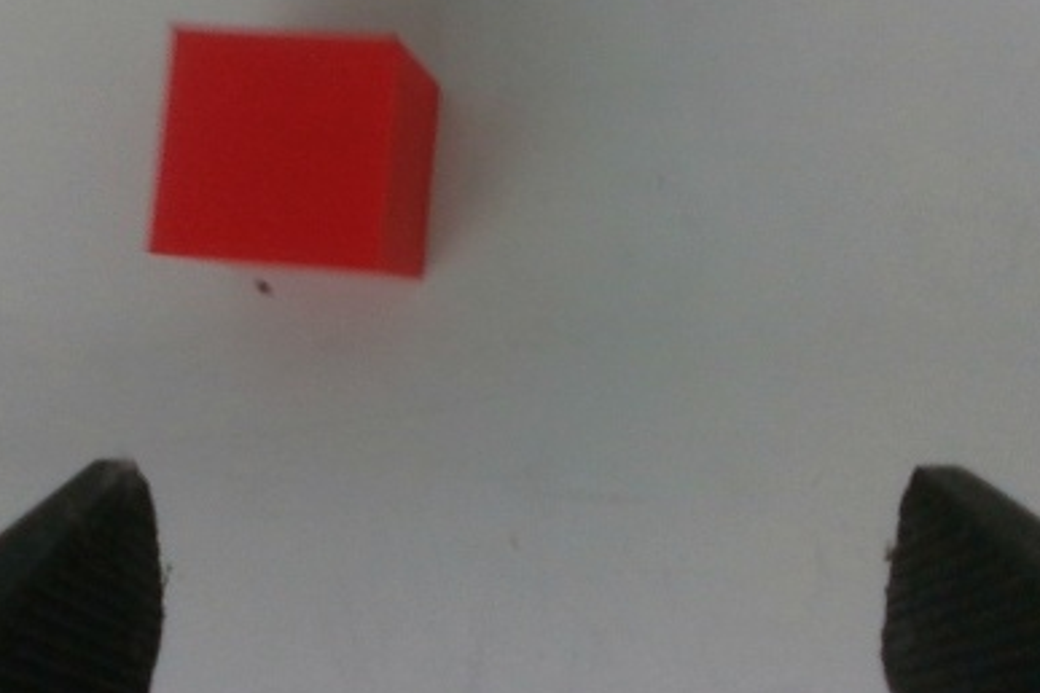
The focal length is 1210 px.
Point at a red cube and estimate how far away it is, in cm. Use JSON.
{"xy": [299, 108], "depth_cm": 25.5}
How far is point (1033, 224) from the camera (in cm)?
27.9
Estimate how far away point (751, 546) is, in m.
0.28
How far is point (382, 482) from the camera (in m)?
0.30
